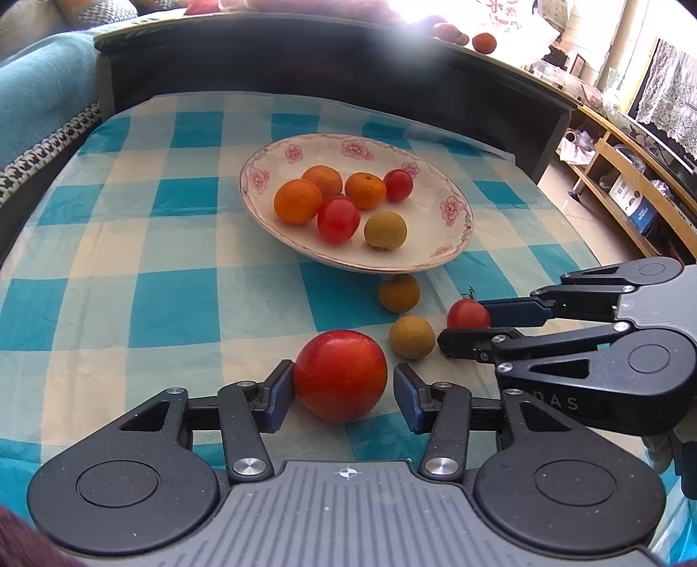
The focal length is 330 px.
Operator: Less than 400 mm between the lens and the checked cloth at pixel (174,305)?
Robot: Yep.
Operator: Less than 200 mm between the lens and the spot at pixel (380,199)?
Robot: Nope.
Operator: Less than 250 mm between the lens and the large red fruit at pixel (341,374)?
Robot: Yep.
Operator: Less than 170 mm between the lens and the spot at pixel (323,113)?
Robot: Nope.
